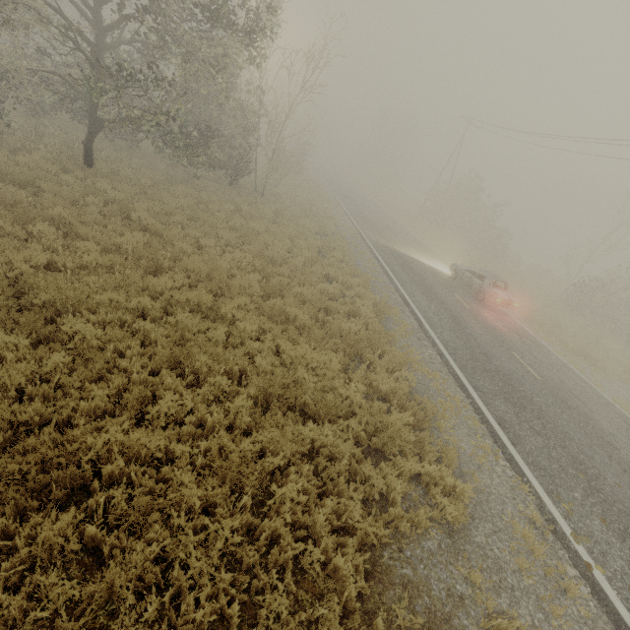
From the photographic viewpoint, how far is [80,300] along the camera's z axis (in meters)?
6.41

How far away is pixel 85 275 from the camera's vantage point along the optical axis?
739 cm

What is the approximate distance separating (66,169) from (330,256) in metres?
11.3

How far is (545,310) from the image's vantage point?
2089 centimetres

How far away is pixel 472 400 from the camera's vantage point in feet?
28.1

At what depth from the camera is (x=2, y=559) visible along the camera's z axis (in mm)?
3297

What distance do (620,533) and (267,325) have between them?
8413mm

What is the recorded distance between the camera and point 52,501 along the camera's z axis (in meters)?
3.71

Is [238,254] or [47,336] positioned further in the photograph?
[238,254]

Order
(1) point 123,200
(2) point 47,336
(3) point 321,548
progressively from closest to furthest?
(3) point 321,548
(2) point 47,336
(1) point 123,200

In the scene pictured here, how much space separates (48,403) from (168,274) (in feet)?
15.5

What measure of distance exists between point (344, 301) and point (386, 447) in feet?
19.2

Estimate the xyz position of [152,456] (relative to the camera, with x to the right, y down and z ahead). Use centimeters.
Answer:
(-243, 211, 470)

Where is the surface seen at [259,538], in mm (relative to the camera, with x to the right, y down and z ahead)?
(-710, 2858, 4020)

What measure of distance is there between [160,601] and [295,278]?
8986mm

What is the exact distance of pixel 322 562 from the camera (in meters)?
4.30

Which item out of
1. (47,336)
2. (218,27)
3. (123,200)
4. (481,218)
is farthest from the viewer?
(481,218)

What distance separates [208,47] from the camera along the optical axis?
10.3 m

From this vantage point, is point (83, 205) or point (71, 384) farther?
point (83, 205)

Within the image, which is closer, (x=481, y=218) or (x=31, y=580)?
(x=31, y=580)

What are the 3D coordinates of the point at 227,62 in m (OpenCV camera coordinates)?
(-2.96, -8.59, 10.71)

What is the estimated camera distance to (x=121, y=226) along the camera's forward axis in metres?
9.97

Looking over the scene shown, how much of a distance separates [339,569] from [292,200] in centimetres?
2262
